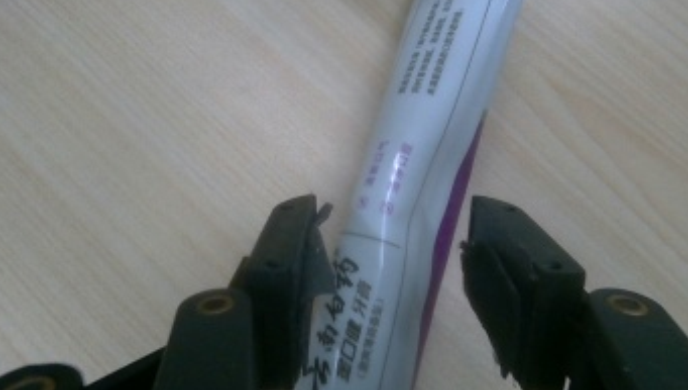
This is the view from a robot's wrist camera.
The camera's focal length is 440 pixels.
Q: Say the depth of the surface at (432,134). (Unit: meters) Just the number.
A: 0.121
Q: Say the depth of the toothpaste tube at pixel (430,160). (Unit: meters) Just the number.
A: 0.120
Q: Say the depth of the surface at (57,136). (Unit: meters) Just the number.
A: 0.143
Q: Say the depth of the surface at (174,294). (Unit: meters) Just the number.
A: 0.135
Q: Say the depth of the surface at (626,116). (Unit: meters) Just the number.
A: 0.163
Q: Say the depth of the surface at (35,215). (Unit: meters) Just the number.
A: 0.137
